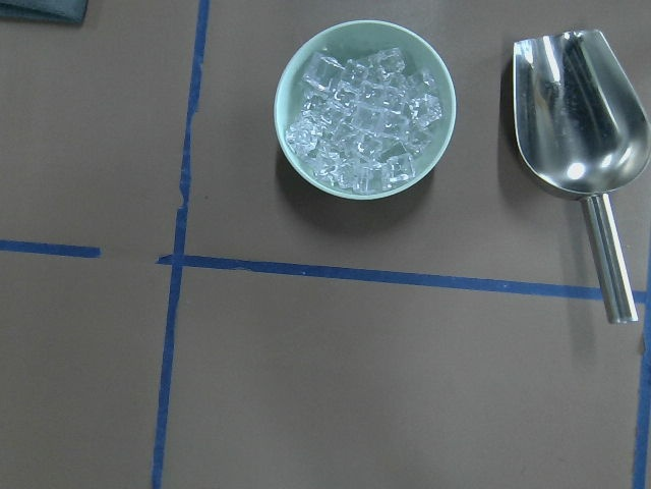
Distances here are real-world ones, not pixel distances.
The distance of the point at 162,139 from the point at 405,147 is about 0.217 m.
The depth at the point at 162,139 is 0.422 m.
The straight-line distance between the point at 257,229 and the point at 285,257 is 0.034 m.
Between the point at 65,237 and the point at 405,147, the one that comes first in depth is the point at 405,147.
The distance between the lens and the point at 486,458 is 0.391 m.
The camera sees the point at 361,422 at a depth of 0.400 m.
